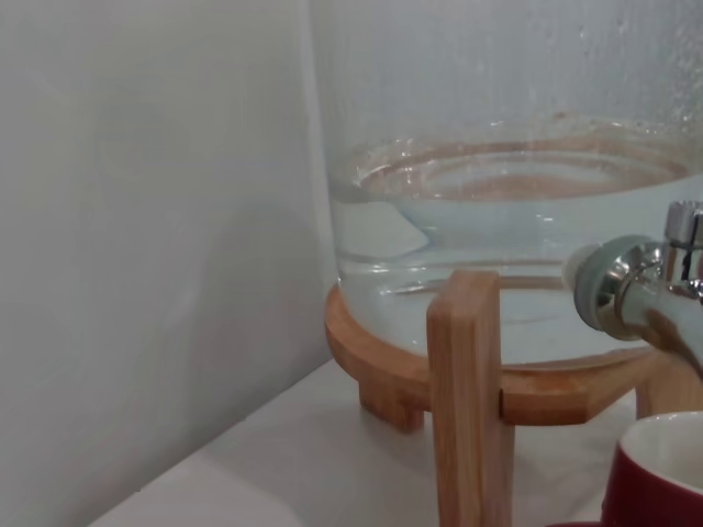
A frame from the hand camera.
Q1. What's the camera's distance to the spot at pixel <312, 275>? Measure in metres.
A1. About 0.430 metres from the camera.

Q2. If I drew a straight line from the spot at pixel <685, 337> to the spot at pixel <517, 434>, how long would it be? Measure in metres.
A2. It's about 0.185 metres.

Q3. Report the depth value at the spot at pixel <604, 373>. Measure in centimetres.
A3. 21.8 centimetres, roughly.

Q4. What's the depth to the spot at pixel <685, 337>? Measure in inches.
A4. That's 7.2 inches.

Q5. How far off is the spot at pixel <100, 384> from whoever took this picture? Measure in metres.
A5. Close to 0.322 metres.

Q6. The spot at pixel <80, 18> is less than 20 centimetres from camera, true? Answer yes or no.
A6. no

